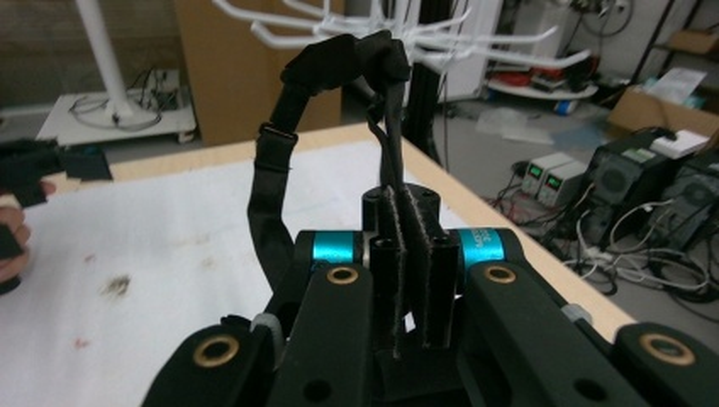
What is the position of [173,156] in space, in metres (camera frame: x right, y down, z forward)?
(-0.269, -0.067, 0.532)

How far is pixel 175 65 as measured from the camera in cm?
218.1

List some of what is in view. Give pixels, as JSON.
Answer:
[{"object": "strap", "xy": [275, 178]}]

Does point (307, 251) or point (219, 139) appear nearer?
point (307, 251)

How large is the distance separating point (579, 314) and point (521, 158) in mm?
2228

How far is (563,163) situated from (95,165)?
179.9 centimetres

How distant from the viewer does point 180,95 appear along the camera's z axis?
6.665 feet

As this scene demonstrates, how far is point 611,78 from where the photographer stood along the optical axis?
2792mm

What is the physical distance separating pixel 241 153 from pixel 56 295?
0.983 ft

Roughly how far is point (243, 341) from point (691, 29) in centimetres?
339.6

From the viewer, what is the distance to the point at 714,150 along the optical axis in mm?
1359

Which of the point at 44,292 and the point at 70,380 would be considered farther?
the point at 44,292

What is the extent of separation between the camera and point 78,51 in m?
2.016

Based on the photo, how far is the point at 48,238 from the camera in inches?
14.15

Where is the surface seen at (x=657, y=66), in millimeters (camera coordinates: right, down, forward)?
(2115, -965, 2598)

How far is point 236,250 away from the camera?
14.13 inches

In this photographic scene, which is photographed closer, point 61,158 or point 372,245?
point 372,245

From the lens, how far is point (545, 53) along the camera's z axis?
2.825 meters
